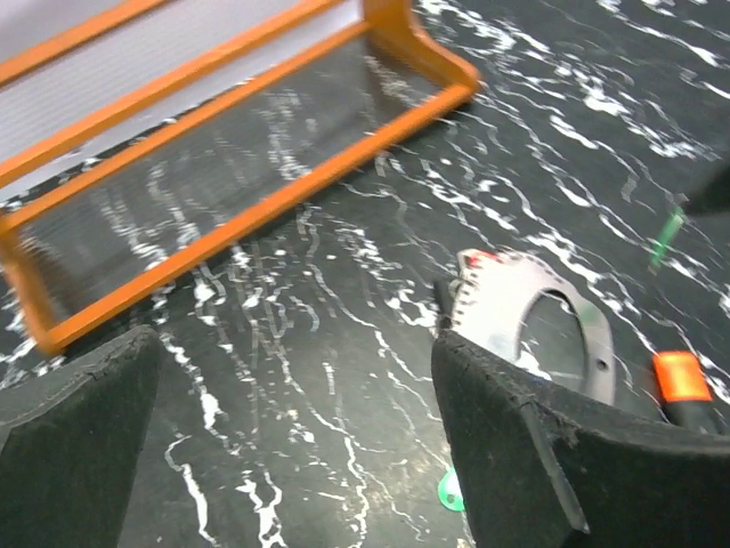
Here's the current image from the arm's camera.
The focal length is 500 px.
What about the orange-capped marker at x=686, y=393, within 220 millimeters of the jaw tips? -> Nope.
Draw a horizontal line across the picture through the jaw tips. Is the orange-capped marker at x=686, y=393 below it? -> Yep.
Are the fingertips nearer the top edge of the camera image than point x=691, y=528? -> Yep.
